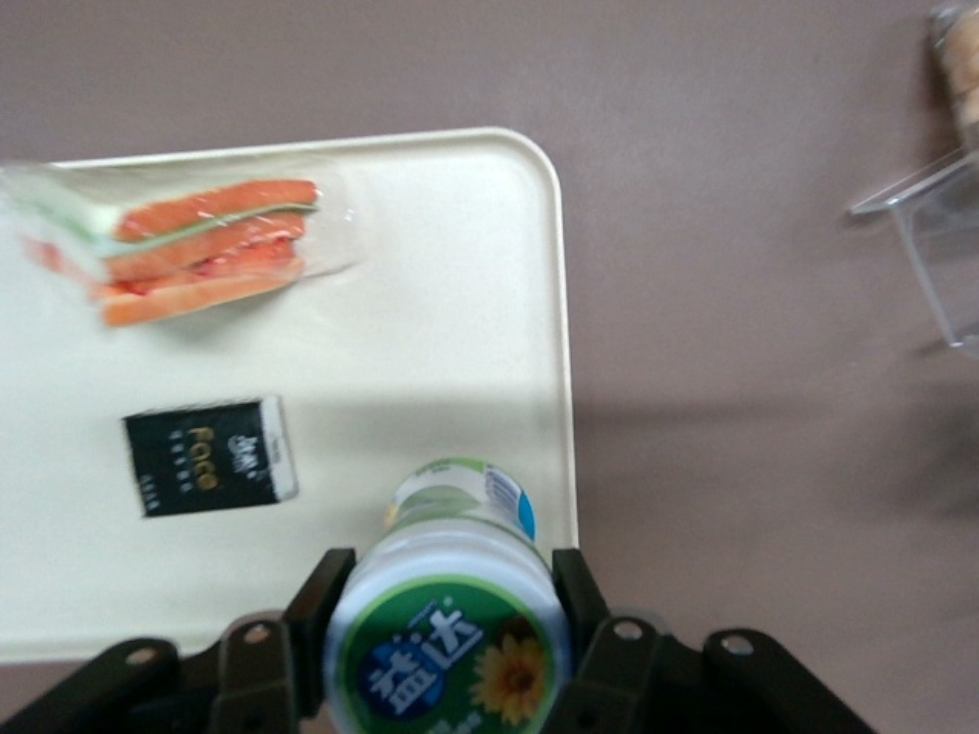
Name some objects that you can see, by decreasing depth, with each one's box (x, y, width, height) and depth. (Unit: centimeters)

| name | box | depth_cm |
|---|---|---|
| white tray | [0, 128, 577, 533] | 30.7 |
| clear plastic container | [851, 151, 128, 205] | 29.0 |
| black small box | [124, 396, 174, 121] | 29.0 |
| plastic-wrapped sandwich | [3, 154, 317, 172] | 22.0 |

